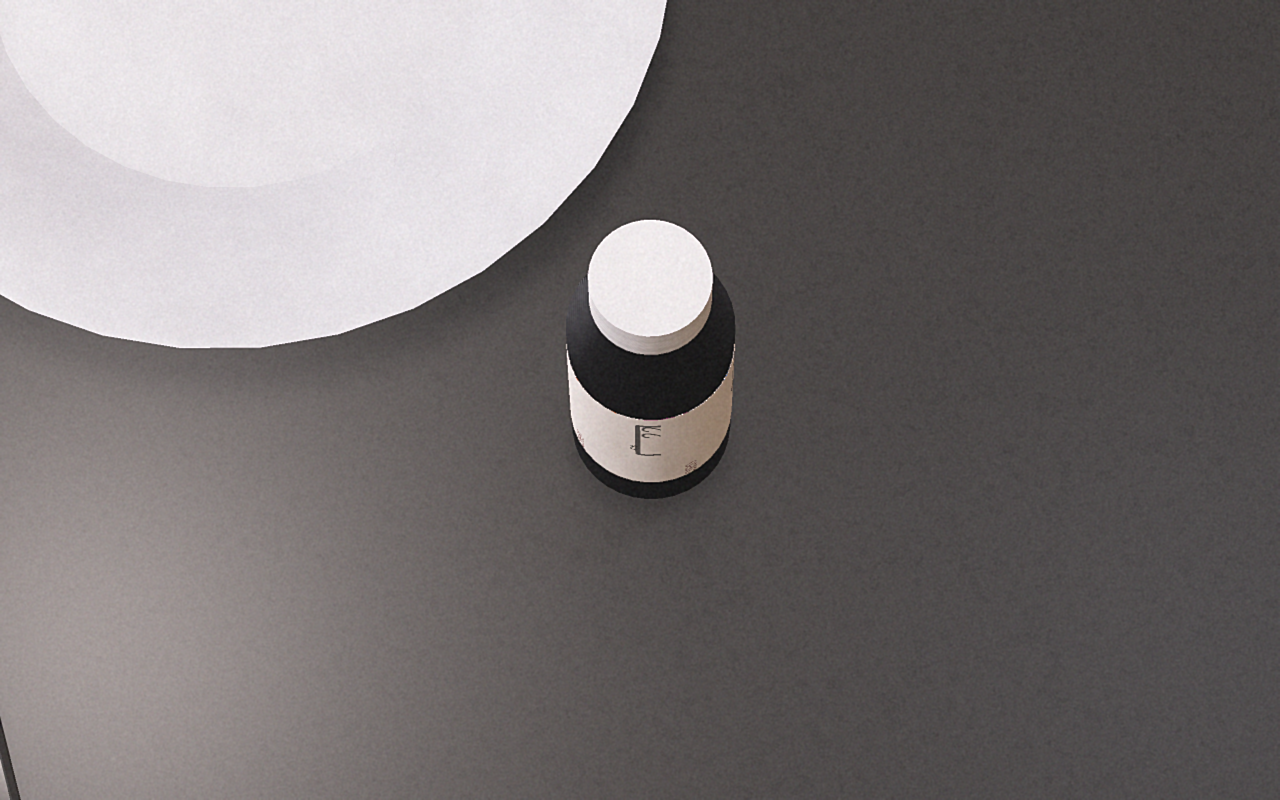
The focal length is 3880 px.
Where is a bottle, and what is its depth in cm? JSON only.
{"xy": [650, 362], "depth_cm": 94.6}
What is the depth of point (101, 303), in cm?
103.2
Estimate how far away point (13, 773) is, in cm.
100.3
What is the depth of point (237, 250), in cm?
104.2
